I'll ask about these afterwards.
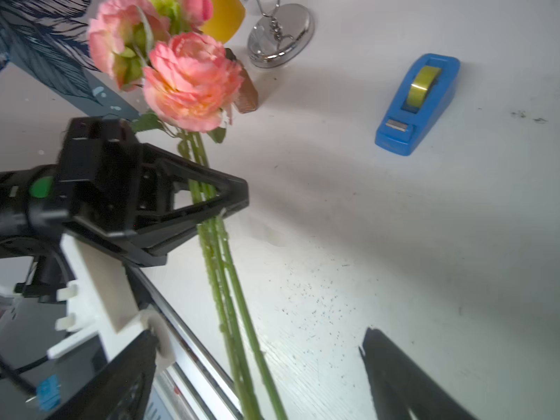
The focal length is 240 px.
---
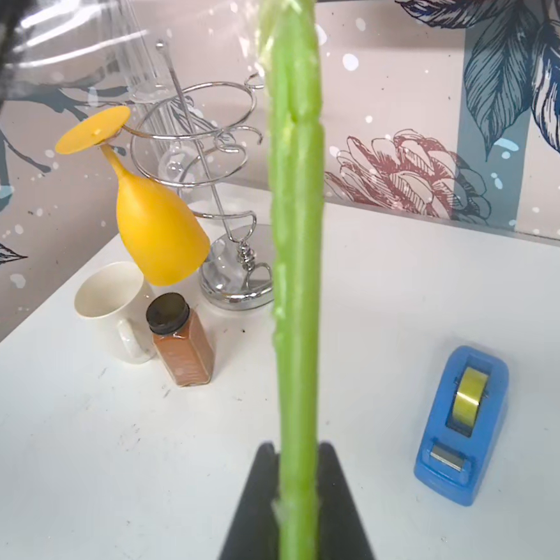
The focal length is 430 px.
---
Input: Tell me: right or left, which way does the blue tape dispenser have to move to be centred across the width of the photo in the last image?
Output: left
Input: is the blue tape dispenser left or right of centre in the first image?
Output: right
